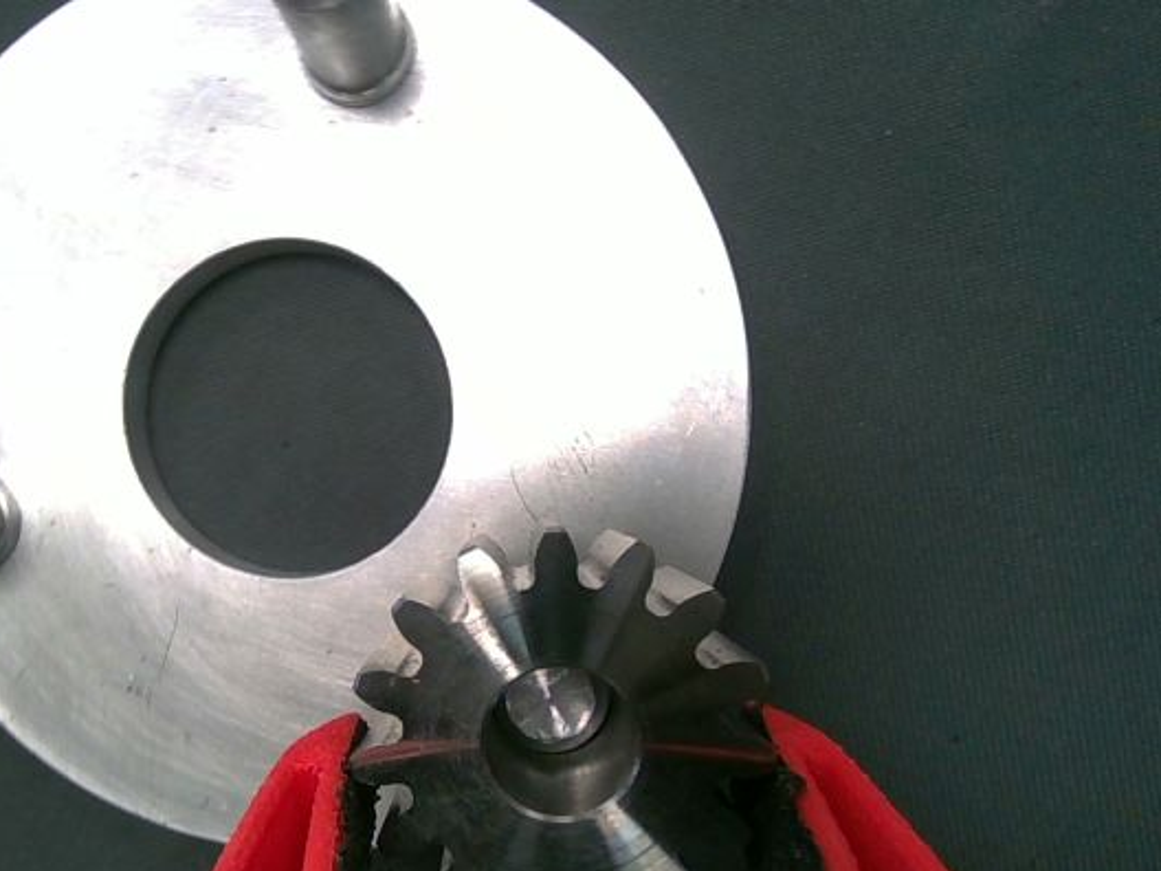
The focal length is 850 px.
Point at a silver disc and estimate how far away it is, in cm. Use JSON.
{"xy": [137, 141], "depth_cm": 12.3}
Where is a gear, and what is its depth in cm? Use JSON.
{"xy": [557, 691], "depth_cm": 8.5}
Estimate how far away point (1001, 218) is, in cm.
12.1
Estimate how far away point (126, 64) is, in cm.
12.2
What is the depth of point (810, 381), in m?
0.12
